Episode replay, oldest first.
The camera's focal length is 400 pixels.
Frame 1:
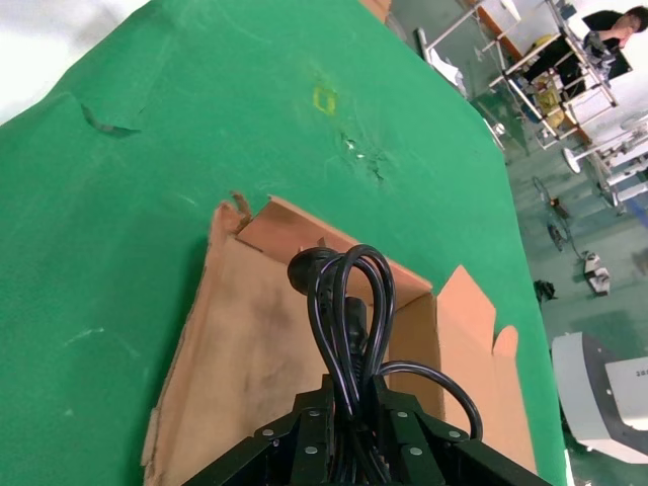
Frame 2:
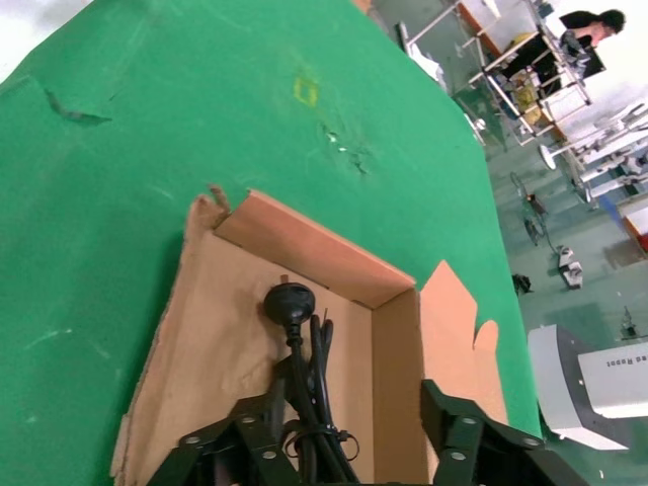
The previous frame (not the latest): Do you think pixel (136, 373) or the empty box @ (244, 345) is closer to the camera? Pixel (136, 373).
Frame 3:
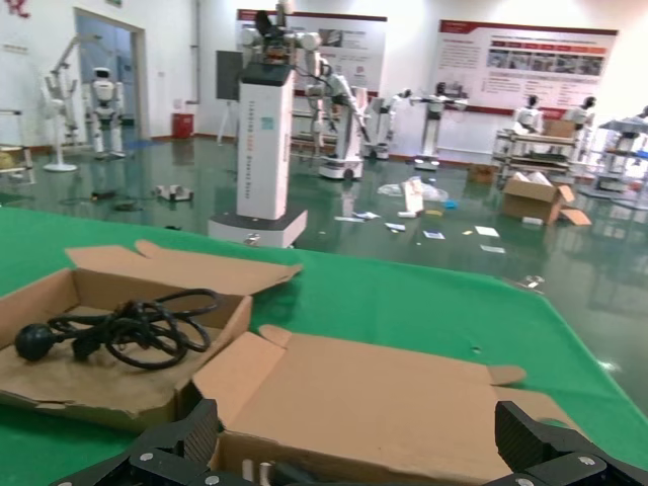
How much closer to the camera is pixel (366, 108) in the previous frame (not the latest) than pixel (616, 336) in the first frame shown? 267.8 cm.
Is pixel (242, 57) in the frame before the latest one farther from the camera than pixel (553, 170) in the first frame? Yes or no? No.
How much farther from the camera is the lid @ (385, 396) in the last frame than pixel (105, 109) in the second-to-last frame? 11.6 cm.
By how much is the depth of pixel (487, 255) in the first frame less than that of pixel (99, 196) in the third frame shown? 325.8 cm.
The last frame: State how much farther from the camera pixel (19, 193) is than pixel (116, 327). Approximately 332.6 cm.
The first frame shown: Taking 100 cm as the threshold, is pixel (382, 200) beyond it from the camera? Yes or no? No.
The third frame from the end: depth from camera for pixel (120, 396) Approximately 21.7 cm.
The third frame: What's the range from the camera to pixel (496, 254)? Approximately 325.7 cm.
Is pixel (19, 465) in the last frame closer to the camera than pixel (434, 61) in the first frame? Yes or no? Yes.
